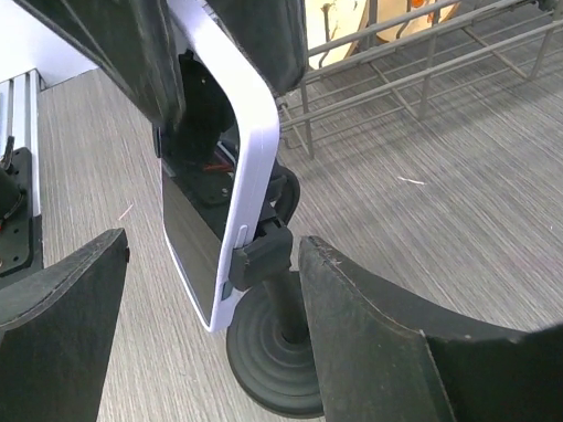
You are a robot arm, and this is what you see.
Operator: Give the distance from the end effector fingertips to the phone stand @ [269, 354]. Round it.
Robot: Straight-line range from the fingertips to the phone stand @ [269, 354]: 8 inches.
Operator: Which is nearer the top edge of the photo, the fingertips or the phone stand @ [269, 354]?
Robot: The fingertips are closer to the top edge than the phone stand @ [269, 354].
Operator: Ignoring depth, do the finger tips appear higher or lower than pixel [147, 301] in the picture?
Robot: The finger tips are higher in the picture.
